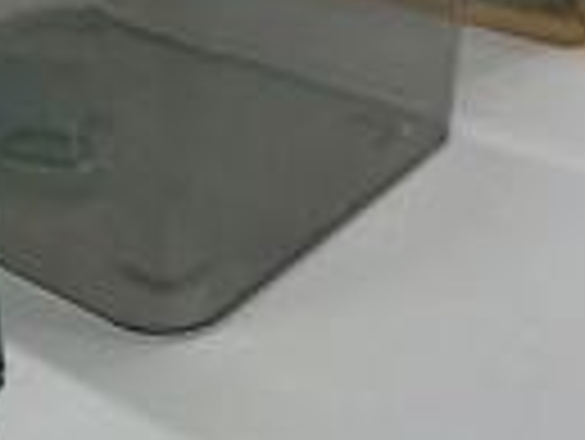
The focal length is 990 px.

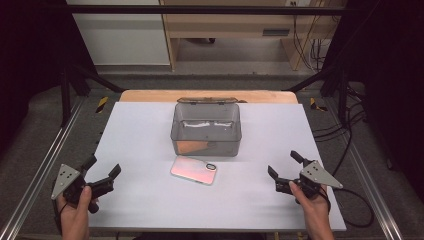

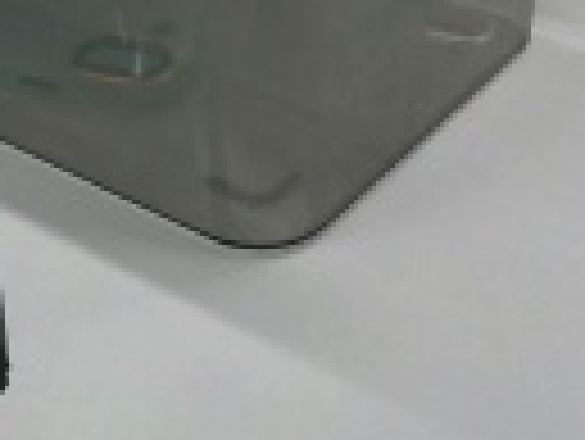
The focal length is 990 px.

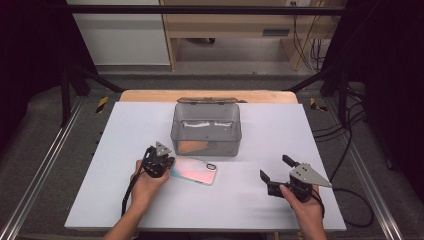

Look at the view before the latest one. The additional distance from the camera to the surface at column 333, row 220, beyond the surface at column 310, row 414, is 52 millimeters.
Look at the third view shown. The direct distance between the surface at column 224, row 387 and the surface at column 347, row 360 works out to 28 millimeters.
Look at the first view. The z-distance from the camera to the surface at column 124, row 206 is 241 millimeters.
